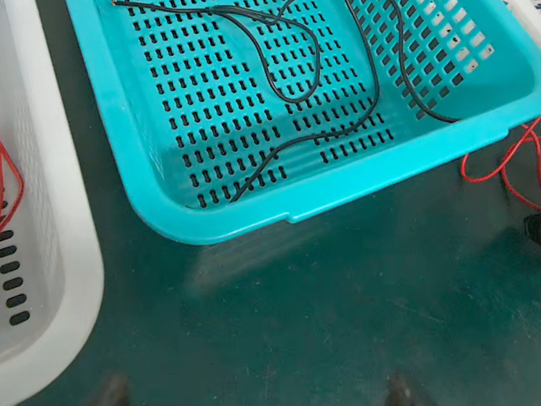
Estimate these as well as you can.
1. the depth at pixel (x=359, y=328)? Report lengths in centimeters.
It's 29.3 cm away.
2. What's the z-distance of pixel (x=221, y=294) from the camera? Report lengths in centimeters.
It's about 28.0 cm away.
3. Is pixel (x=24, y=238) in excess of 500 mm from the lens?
no
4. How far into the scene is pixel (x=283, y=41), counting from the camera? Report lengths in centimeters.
Looks like 36.3 cm.
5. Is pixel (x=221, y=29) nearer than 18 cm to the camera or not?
no
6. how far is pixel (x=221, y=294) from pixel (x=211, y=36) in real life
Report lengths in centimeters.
Somewhere around 19.6 cm.
